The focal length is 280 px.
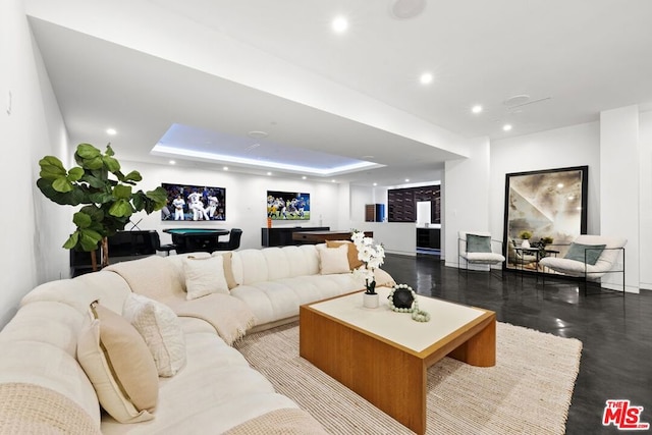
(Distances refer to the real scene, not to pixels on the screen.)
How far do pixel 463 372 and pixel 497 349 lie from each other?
0.59m

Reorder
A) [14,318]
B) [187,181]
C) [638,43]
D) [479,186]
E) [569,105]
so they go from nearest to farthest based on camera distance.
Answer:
1. [14,318]
2. [638,43]
3. [569,105]
4. [479,186]
5. [187,181]

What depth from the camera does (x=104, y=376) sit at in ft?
3.34

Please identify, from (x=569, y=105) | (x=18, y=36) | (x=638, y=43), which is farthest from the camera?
(x=569, y=105)

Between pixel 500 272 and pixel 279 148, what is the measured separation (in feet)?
18.5

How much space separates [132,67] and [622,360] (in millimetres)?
4966

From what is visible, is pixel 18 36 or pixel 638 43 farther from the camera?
pixel 638 43

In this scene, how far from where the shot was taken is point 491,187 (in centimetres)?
630

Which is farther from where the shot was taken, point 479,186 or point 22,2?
point 479,186

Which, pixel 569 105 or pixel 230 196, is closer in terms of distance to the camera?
pixel 569 105

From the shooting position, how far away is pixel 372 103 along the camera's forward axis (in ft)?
13.5

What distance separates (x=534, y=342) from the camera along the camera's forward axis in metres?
2.66

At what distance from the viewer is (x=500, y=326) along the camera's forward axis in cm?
304

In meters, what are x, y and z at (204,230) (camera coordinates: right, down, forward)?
(-3.13, 0.34, 7.21)

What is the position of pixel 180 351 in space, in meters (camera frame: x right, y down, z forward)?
(-0.76, 0.70, 1.46)

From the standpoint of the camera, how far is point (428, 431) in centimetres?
160

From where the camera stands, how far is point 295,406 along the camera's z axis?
1.12 m

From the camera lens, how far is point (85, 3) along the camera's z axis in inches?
83.0

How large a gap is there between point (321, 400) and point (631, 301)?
15.7 feet

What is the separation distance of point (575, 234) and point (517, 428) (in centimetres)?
500

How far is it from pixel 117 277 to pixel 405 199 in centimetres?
1148

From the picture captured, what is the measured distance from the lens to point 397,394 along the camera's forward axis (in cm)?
168

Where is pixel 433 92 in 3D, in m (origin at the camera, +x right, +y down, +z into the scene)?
(1.49, -1.74, 3.90)
